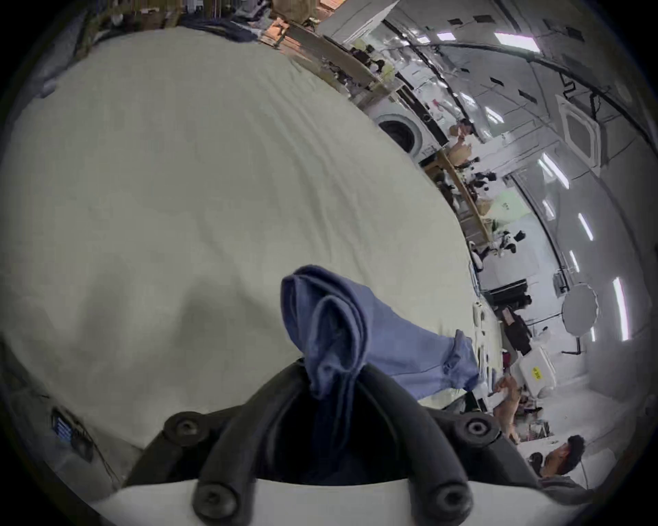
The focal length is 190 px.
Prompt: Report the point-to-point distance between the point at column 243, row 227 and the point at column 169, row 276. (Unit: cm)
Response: 8.9

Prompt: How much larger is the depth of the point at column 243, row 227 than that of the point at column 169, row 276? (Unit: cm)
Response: 6.0

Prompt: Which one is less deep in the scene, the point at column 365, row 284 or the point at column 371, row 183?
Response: point at column 365, row 284

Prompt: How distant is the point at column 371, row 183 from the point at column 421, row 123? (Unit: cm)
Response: 117.3

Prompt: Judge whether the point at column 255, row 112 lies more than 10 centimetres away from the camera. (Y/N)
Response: Y

